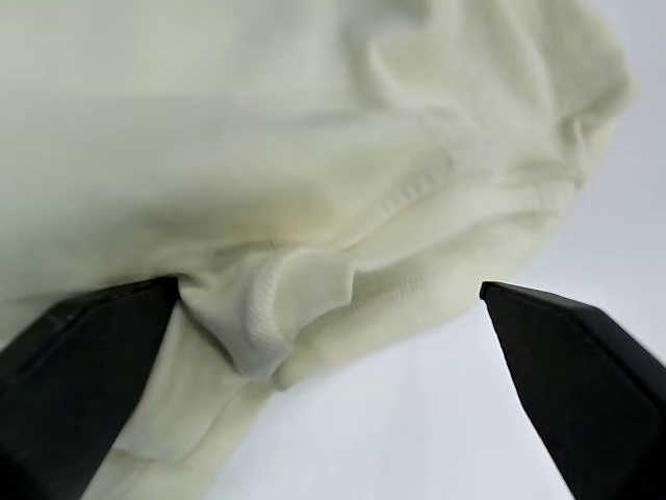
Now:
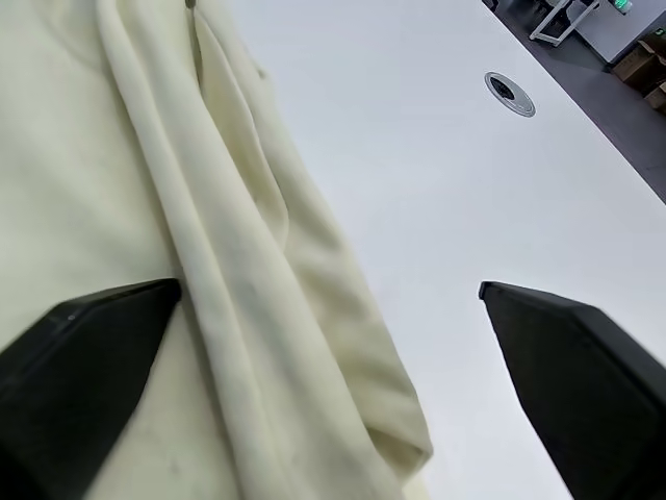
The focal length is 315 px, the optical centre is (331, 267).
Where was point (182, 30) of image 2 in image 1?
out of view
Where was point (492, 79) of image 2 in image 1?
out of view
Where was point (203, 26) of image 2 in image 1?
out of view
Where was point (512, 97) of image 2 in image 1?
out of view
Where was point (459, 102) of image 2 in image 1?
out of view
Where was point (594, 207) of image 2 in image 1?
out of view
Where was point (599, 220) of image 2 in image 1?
out of view
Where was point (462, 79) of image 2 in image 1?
out of view
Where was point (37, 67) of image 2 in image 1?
out of view
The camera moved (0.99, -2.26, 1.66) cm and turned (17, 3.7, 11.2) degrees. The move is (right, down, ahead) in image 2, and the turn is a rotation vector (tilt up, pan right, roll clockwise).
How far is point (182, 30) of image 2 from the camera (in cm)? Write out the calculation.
In image 1: out of view, so can't triangulate
Estimated depth ≈ 13.7 cm
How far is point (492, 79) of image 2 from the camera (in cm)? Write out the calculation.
In image 1: out of view, so can't triangulate
Estimated depth ≈ 30.1 cm
